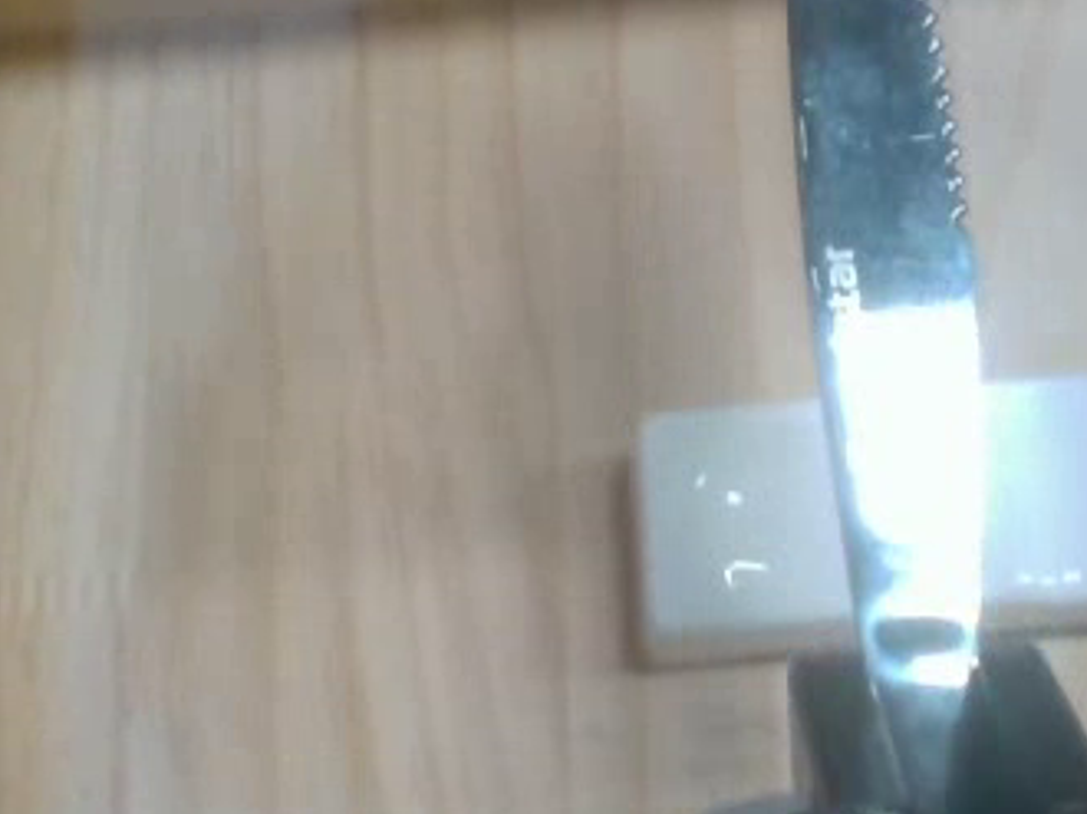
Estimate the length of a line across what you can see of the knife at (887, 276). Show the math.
Actual size ≈ 1.4 cm
Edges: (811, 285), (971, 268)
Apparent size = √((971 - 811)² + (285 - 268)²) = 161 px
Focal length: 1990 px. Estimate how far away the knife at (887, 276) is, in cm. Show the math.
Depth = focal length × actual size / apparent size = 1990 × 1.4 / 161 = 17.3 cm
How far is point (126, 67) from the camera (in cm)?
31.9
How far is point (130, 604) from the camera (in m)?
0.289
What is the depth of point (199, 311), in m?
0.304
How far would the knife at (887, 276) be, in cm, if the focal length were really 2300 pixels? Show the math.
Depth = focal length × actual size / apparent size = 2300 × 1.4 / 161 = 20.0 cm
